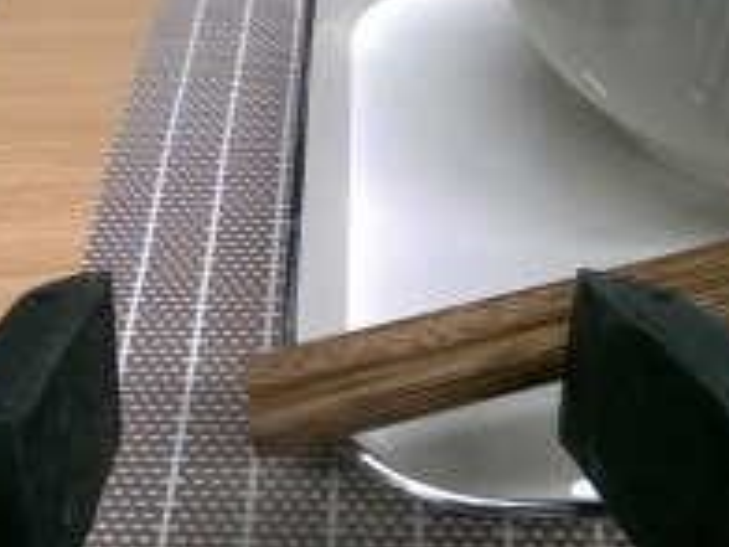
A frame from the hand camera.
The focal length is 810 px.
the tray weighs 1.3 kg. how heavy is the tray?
the tray weighs 1.3 kg.
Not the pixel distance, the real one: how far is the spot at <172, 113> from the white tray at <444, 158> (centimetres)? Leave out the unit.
6.3
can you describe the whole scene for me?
a white tray with a shiny rim sits on a woven grey-brown mat with pale lines, on top of a light wooden surface. a white bowl is on the tray, and a brown wood-grain stick rests across its edge. two dark gripper fingers come in from the left and right.
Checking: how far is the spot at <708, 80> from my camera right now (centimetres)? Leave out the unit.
11.2
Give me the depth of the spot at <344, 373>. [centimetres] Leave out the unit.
9.7
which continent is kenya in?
kenya is in africa.
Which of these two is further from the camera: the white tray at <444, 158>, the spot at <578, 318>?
white tray at <444, 158>
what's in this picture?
a brown wood-grain stick lies across the edge of a white tray with a white bowl on it, between two dark gripper fingers.
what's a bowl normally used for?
holding food
